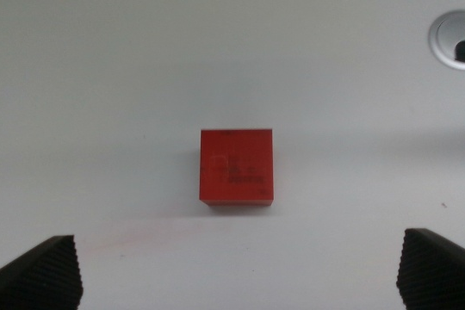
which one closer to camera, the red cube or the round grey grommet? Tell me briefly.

The red cube, by the look of it.

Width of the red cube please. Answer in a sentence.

I'd say 4.9 cm.

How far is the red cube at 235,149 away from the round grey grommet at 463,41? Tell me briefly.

Around 22.3 cm, point to point.

